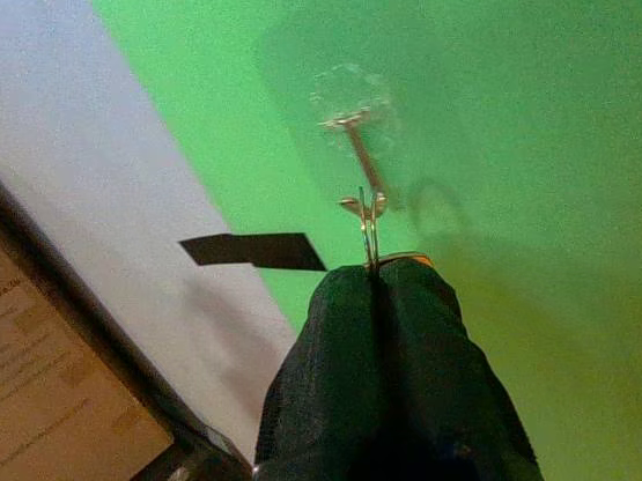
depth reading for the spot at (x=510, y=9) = 8 cm
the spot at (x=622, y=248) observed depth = 9 cm
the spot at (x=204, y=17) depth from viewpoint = 13 cm
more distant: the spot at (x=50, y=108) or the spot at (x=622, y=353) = the spot at (x=50, y=108)
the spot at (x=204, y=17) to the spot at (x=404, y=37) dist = 7 cm
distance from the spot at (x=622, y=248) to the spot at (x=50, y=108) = 29 cm
